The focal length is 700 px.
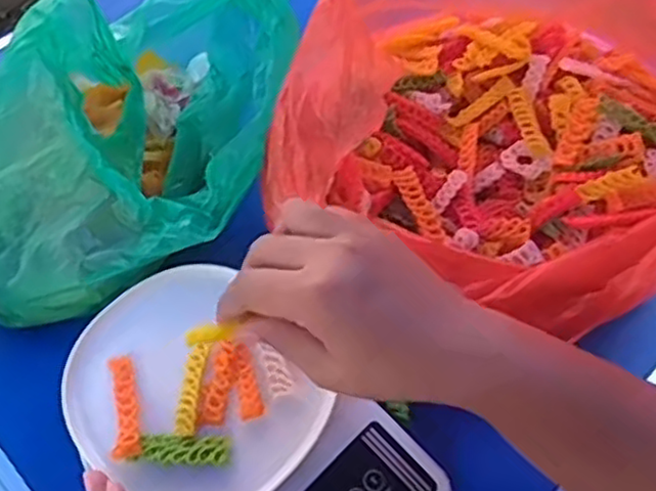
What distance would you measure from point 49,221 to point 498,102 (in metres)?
0.334

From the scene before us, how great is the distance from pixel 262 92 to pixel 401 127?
0.351 feet

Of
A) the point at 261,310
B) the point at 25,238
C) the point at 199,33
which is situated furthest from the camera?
the point at 199,33

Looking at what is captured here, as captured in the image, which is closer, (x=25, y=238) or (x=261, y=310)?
(x=261, y=310)

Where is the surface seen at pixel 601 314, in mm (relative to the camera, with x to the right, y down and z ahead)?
(162, 41, 425)

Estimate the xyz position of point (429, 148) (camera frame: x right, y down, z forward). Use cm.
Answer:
(7.5, -7.2, 51.7)

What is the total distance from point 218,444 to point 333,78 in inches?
9.07

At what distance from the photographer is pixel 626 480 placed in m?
0.345

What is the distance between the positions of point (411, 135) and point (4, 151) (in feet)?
0.953

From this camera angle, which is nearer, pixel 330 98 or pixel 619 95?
pixel 330 98

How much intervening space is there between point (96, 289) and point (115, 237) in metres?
0.040

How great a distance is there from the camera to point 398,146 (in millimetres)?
498

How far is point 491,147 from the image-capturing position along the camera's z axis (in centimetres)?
52.2

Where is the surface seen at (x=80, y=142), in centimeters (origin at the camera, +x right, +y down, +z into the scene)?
(-16.8, -7.0, 46.6)

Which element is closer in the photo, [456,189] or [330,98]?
[330,98]

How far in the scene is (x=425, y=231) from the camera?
1.510 ft

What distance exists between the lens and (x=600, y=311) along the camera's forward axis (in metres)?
0.426

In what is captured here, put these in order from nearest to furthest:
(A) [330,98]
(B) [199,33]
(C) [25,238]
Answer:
(A) [330,98] < (C) [25,238] < (B) [199,33]

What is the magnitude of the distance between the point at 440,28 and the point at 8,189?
0.351 meters

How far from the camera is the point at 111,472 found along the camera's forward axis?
1.327 ft

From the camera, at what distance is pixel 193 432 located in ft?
1.381

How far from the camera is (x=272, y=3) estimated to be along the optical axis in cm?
46.0

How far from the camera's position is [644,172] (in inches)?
18.91
